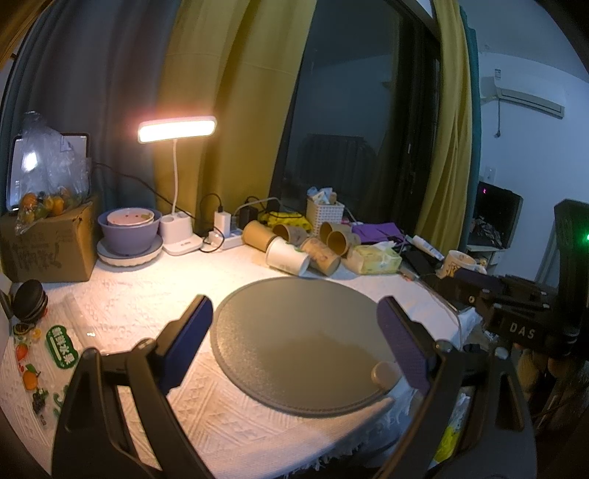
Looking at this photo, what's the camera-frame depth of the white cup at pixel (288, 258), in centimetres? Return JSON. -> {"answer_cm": 48.3}
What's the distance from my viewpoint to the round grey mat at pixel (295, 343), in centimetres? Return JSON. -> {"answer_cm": 30.7}
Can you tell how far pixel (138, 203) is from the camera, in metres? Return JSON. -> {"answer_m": 0.479}
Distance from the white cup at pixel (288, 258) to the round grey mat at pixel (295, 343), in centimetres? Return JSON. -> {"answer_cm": 20.9}
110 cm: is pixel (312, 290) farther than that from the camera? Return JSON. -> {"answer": false}
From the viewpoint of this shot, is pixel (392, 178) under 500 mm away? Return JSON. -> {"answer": false}
